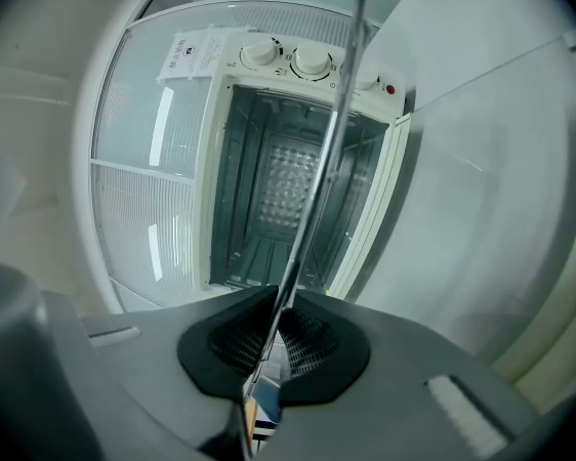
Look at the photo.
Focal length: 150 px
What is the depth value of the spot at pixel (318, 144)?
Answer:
The depth is 374 millimeters.
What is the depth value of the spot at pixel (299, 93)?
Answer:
The depth is 142 millimeters.
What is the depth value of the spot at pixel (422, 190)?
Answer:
The depth is 141 millimeters.
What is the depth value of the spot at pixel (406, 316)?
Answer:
The depth is 133 millimeters.
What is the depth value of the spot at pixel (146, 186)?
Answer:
The depth is 665 millimeters.
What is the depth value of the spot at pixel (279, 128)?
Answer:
The depth is 317 millimeters.
